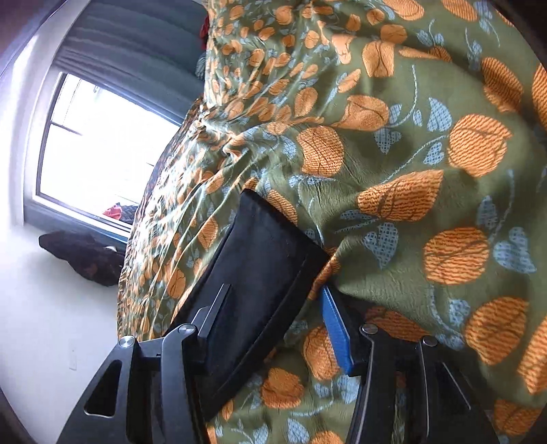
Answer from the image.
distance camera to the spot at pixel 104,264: 188.7 centimeters.
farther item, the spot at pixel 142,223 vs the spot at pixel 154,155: The spot at pixel 154,155.
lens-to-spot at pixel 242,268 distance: 17.2 centimeters.
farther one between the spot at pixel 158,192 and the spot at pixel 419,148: The spot at pixel 158,192.
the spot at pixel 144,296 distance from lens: 55.2 centimeters.
